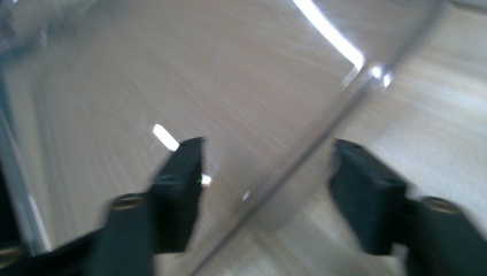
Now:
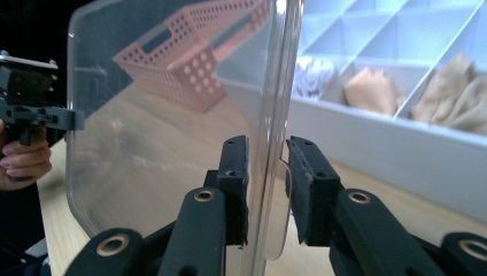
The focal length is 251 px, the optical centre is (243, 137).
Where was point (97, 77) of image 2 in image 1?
out of view
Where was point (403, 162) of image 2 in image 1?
out of view
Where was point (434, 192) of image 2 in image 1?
out of view
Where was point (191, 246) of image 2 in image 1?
on the gripper
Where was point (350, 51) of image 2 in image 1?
out of view
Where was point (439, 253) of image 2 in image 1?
on the gripper
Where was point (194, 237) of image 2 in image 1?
on the gripper
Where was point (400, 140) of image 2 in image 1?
out of view
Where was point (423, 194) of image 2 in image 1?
out of view
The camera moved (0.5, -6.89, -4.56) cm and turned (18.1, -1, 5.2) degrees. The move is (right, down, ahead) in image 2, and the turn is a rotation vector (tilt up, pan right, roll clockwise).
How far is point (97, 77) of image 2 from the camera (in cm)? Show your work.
Match in image 1: out of view, so can't triangulate
Estimated depth ≈ 29.0 cm
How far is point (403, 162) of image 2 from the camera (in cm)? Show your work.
Match in image 1: out of view, so can't triangulate
Estimated depth ≈ 15.7 cm
